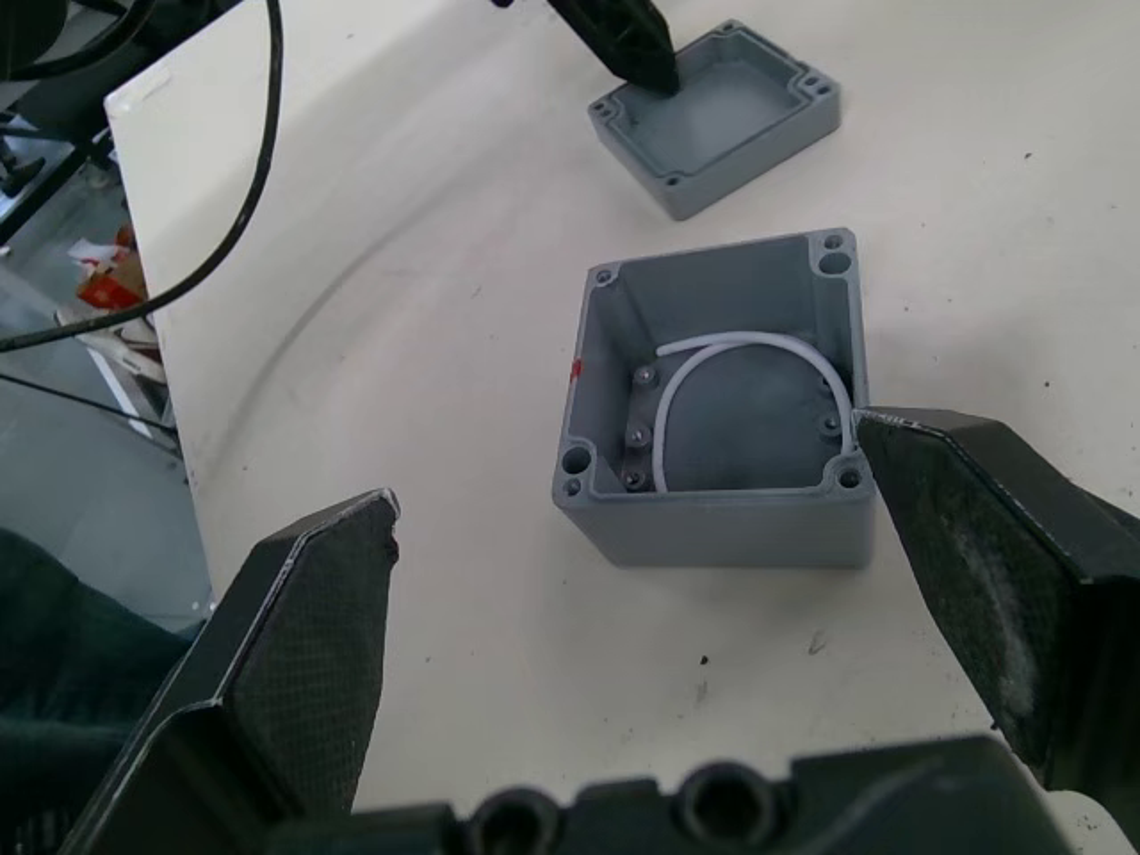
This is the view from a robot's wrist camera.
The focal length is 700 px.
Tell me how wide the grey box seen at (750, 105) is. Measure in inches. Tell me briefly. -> To grasp the grey box seen at (750, 105), the gripper must open about 3 inches.
